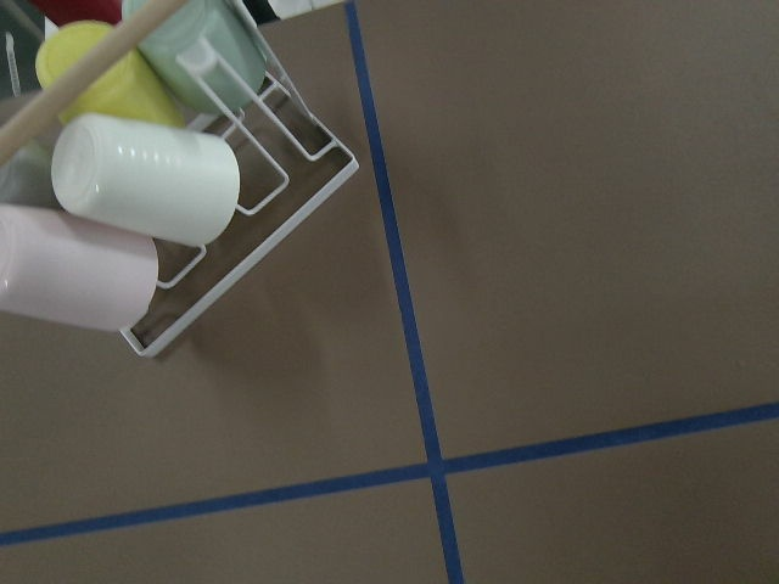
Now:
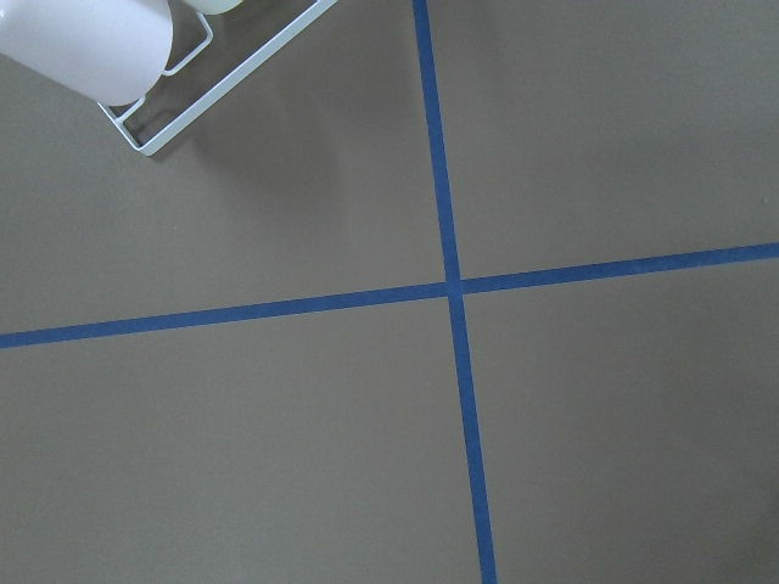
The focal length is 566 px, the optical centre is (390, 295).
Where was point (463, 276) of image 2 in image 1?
[444, 456]
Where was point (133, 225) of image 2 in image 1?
[137, 422]
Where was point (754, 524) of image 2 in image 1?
out of view
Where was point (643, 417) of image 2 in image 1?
out of view
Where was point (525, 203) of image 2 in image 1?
[498, 380]
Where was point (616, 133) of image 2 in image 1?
[578, 307]
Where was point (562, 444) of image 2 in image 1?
out of view
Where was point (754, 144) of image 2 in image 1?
[717, 307]
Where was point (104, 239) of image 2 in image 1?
[110, 436]
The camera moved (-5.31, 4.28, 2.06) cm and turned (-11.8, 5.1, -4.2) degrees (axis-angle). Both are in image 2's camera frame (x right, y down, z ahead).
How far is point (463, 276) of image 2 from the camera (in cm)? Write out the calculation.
Match in image 1: (444, 456)
Lens distortion: small
Corrected for the turn = (444, 456) rotated by (11.8, -5.1, 4.2) degrees = (385, 337)
Parallax in x = 385 - 463 = -78 px
Pixels from centre = 385 - 390 = -5 px
Depth = (focal length × move right - pixels from centre × move ahead) / parallax = (566 × (-5.31) - (-5) × 2.06) / (-78) = (-3005.46 - (-10.3)) / (-78) = -2995.16 / (-78) = 38.4 cm
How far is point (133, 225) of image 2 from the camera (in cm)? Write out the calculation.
Match in image 1: (137, 422)
Lens distortion: small
Corrected for the turn = (137, 422) rotated by (11.8, -5.1, 4.2) degrees = (75, 285)
Parallax in y = 285 - 225 = 60 px
Pixels from centre = 285 - 295 = -10 px
Depth = (focal length × move down - pixels from centre × move ahead) / parallax = (566 × 4.28 - (-10) × 2.06) / 60 = (2422.48 - (-20.6)) / 60 = 2443.08 / 60 = 40.7 cm
